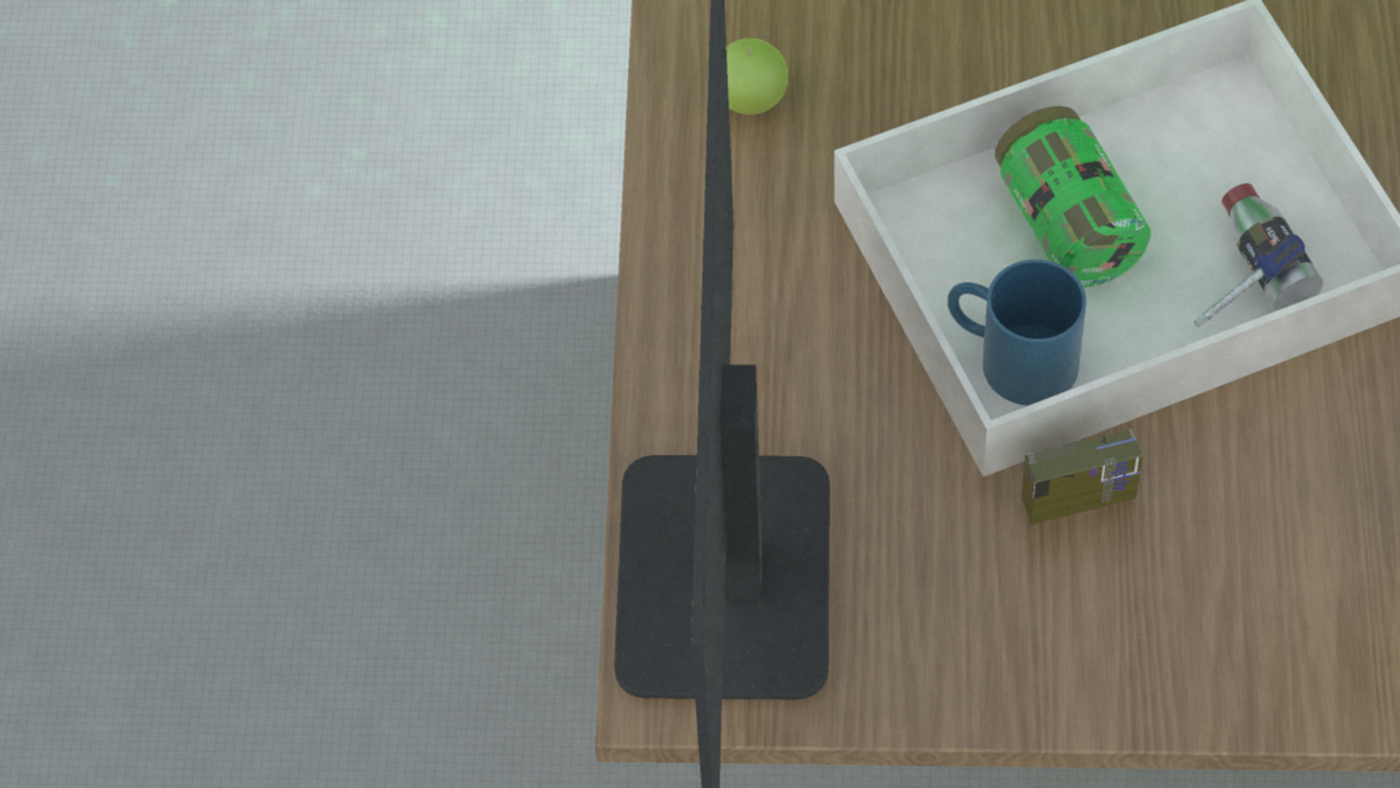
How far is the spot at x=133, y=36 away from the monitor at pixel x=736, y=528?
Close to 5.2 ft.
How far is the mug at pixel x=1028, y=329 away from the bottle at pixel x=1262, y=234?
Close to 0.7 ft.
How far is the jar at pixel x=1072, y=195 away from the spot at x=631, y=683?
Close to 1.8 ft.
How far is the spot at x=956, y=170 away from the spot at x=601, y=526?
Close to 2.6 ft.
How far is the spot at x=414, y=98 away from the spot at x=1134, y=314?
Close to 4.2 ft.
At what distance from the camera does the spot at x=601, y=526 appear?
Maybe 12.1 ft.
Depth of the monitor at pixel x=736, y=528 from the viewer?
Roughly 8.8 ft.
